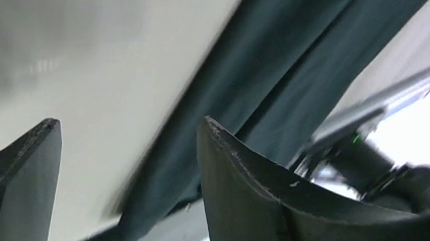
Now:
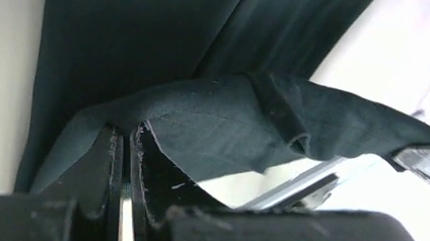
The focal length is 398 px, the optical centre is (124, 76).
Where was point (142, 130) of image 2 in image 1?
on the gripper
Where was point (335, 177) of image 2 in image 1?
[383, 112]
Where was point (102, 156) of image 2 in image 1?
on the gripper
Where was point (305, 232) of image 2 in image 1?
on the gripper
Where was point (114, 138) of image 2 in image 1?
on the gripper
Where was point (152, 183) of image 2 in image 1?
on the gripper
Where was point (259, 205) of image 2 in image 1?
on the gripper
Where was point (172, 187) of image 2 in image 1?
on the gripper
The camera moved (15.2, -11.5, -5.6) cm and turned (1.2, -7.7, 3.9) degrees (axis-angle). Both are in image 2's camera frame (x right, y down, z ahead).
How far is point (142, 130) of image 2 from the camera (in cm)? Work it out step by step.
Match in image 1: it moves with the camera, so can't triangulate
Depth: about 12.9 cm
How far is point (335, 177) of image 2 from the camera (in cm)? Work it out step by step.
Match in image 1: (383, 112)
Lens distortion: small
Corrected for the turn = (383, 112) rotated by (-1.2, 7.7, -3.9) degrees = (470, 103)
Parallax in x = 470 - 335 = 135 px
Pixels from centre = 470 - 124 = 346 px
Depth = (focal length * move right - pixels from centre * move ahead) / parallax = (398 * 15.2 - 346 * (-5.6)) / 135 = (6049.6 - (-1937.6)) / 135 = 7987.2 / 135 = 59.2 cm
